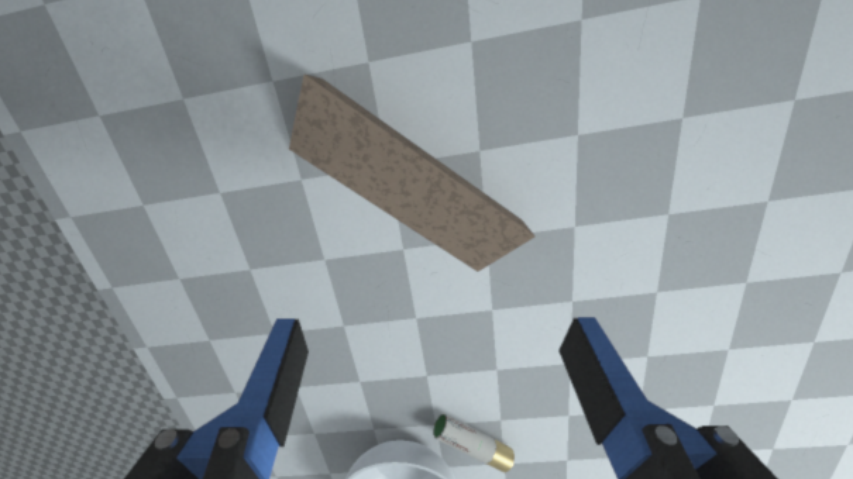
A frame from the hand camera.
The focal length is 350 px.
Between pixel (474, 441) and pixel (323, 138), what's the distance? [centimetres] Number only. 25.4
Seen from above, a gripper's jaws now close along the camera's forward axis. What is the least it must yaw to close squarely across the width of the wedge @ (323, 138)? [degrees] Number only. 35
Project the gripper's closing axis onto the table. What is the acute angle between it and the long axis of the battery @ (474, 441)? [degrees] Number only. 32
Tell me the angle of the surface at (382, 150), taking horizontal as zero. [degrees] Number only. 35
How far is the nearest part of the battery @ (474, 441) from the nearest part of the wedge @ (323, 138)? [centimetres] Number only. 13.0
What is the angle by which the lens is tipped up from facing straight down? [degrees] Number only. 21
